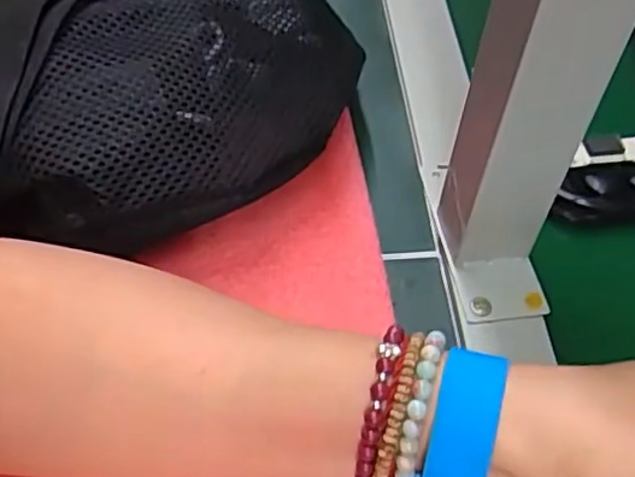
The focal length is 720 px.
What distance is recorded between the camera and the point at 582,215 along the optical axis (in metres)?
0.373

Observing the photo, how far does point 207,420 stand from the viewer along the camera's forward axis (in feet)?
0.769

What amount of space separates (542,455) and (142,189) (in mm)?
184

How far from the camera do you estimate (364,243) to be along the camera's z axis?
0.354 m

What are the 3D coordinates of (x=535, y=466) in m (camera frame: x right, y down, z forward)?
(0.064, 0.067, 0.209)

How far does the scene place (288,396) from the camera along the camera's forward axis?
231 mm

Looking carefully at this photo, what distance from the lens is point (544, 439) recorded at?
206 mm

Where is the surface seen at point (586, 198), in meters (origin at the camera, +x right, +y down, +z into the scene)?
(0.139, -0.021, 0.374)

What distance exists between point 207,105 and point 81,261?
0.091 m

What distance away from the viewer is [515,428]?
0.690 ft

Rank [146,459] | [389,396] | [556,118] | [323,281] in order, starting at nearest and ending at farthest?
[389,396], [146,459], [556,118], [323,281]

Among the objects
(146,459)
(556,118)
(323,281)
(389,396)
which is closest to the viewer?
(389,396)

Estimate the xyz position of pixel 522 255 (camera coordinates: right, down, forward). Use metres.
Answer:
(0.100, 0.009, 0.353)

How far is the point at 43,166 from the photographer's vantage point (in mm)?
286

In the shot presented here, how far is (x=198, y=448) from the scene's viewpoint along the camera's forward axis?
24.1cm

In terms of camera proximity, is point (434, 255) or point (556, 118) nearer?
point (556, 118)

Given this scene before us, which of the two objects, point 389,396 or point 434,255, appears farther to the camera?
point 434,255

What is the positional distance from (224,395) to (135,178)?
10.8 centimetres

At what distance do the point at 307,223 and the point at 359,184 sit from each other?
3.6 cm

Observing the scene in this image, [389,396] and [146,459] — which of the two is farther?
[146,459]

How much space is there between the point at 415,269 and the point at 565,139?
10.1 centimetres

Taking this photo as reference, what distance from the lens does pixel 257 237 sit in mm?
354

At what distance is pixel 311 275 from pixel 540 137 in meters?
0.122
